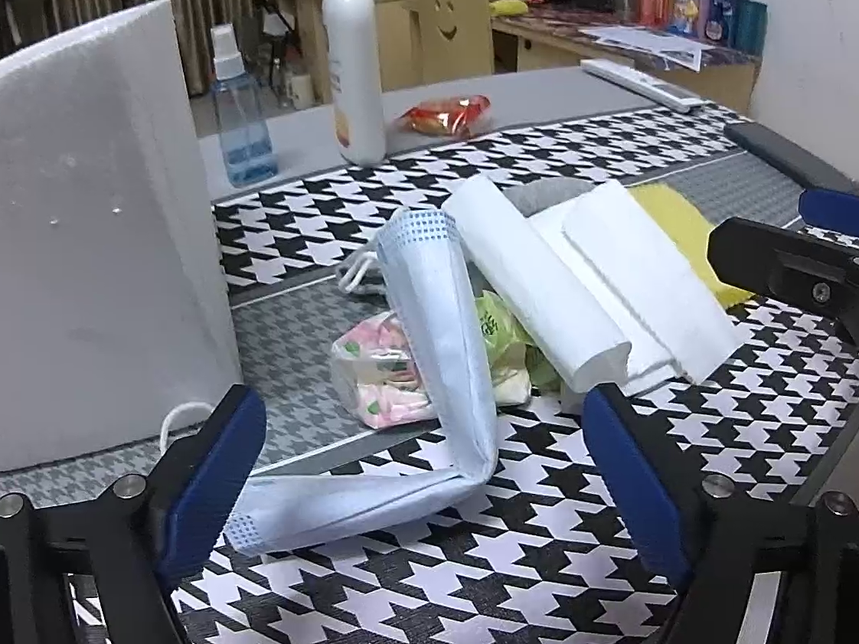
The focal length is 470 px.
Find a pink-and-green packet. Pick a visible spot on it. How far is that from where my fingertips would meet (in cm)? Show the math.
Where the fingertips would meet: at (421, 383), depth ≈ 13.1 cm
Pink-and-green packet: at (381, 371), depth ≈ 17.8 cm
Forward = object depth − fingertip depth = 17.8 − 13.1 = 4.7 cm
Right of the fingertips ≈ -1.6 cm
Down from the fingertips ≈ 0.8 cm
Distance = √(forward² + right² + down²) = √(4.7² + (-1.6)² + 0.8²) = 5.0 cm
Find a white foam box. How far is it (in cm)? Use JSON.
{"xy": [37, 233], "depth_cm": 10.9}
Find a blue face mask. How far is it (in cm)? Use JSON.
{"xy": [442, 364], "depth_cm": 14.0}
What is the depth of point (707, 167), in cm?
36.8
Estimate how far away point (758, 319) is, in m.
0.218
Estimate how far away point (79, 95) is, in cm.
9.7
